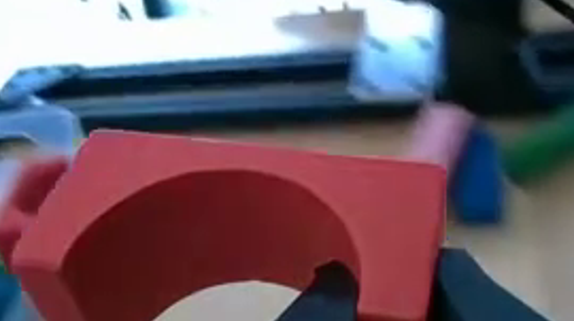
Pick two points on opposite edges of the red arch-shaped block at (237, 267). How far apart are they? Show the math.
Physical span ≈ 5.8 cm
Edge pixels: (19, 239), (430, 293)
Apparent span = √((430 − 19)² + (293 − 239)²) = 415 px
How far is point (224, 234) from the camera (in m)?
0.114
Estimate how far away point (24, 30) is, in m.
2.875
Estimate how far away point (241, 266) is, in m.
0.120
